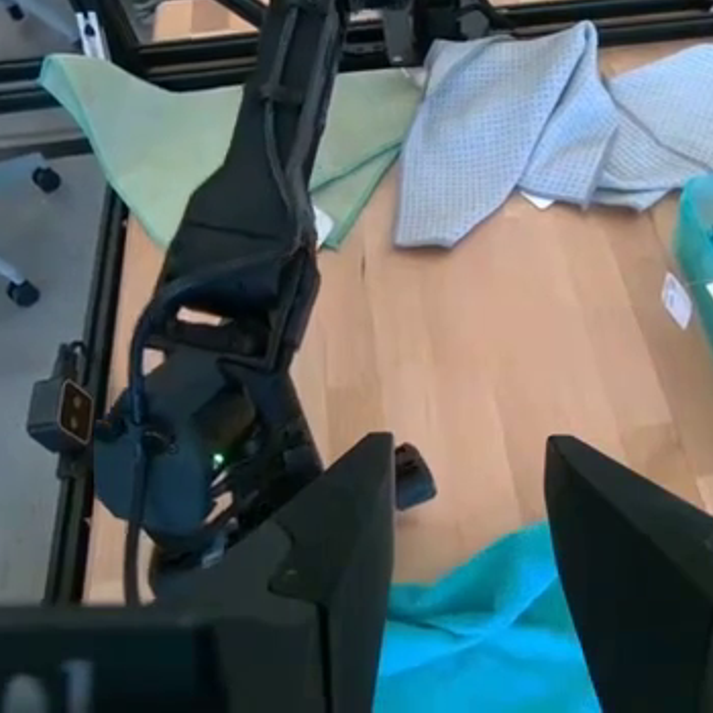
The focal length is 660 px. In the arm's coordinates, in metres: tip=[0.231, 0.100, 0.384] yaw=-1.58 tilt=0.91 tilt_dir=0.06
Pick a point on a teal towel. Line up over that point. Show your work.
Teal towel: pixel (481, 640)
Going straight down, the gripper lands at: (478, 676)
Error right in the image ≈ 0.004 m
Error up in the image ≈ 0.022 m
Image right, in the arm's axes = (cos(yaw), sin(yaw)) = (cos(-1.58), sin(-1.58)) = (-0.009, -1.000)
Image up, in the arm's axes = (-sin(yaw), cos(yaw)) = (1.000, -0.009)
Move = error right · image right + error up · image up = 0.004 · (-0.009, -1.000) + 0.022 · (1.000, -0.009) = (0.022, -0.004) m
Target = tip + move = (0.231, 0.100) + (0.022, -0.004) = (0.253, 0.096) m
Distance to move = √(0.022² + (-0.004)²) = 0.022 m
Already lined up (within 0.02 m)? 0.022 ≥ 0.02, so no
